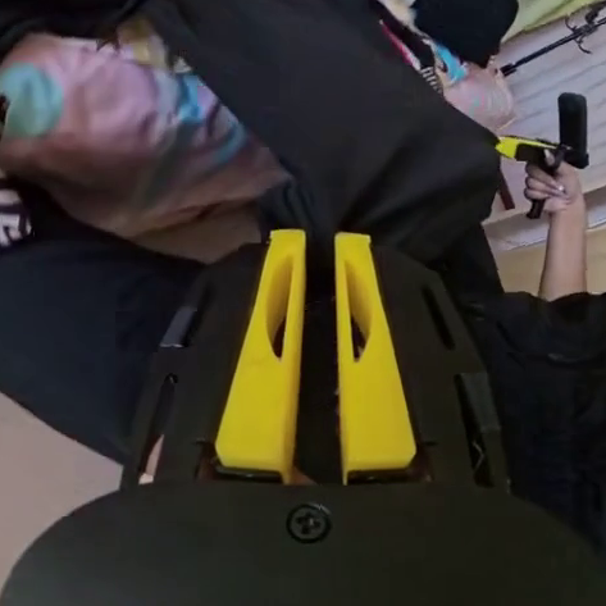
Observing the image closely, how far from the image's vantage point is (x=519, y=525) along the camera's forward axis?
0.048m

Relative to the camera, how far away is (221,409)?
7.4 cm

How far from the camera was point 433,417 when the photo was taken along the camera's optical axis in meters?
0.071

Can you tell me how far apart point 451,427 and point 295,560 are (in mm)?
40

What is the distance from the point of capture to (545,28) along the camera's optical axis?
1.543m

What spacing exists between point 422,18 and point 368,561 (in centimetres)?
105.0

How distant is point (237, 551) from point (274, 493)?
11 millimetres

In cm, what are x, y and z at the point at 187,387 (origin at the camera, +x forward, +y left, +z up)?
(7.8, 2.5, -1.9)

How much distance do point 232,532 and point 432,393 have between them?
49mm

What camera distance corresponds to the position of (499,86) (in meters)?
0.942

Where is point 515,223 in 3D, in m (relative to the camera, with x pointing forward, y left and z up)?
(1.513, -1.018, 0.353)

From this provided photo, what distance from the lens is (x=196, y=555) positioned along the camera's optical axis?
4.9 cm

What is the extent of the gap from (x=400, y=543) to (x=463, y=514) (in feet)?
0.037

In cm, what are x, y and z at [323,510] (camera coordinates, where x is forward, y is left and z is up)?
(5.4, -0.3, -3.4)

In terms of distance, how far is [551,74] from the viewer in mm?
1711

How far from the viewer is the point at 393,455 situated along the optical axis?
67mm

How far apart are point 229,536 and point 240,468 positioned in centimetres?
1.7

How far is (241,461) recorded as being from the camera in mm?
67
